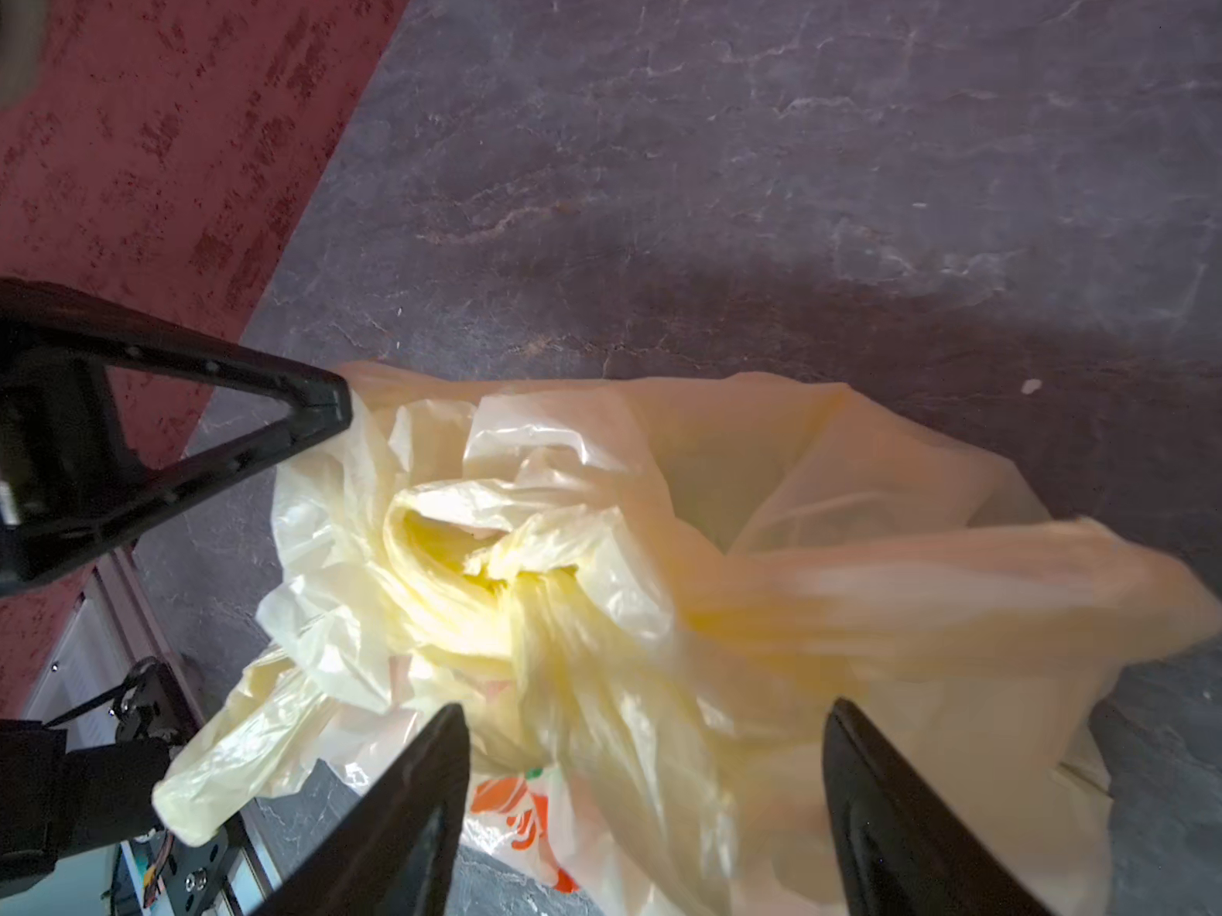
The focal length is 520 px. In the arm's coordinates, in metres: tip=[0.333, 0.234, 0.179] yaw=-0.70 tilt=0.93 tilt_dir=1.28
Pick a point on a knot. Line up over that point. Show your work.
Knot: at (498, 566)
Going straight down, the gripper lands at: (806, 683)
Error right in the image ~ -0.042 m
Error up in the image ~ 0.031 m
Image right, in the arm's axes = (cos(yaw), sin(yaw)) = (cos(-0.70), sin(-0.70)) = (0.765, -0.644)
Image up, in the arm's axes = (-sin(yaw), cos(yaw)) = (0.644, 0.765)
Move = error right * image right + error up * image up = -0.042 * (0.765, -0.644) + 0.031 * (0.644, 0.765) = (-0.012, 0.051) m
Target = tip + move = (0.333, 0.234) + (-0.012, 0.051) = (0.321, 0.285) m
Distance to move = sqrt((-0.012)**2 + 0.051**2) = 0.052 m
Lined up already (within 0.02 m)? 0.052 >= 0.02, so no
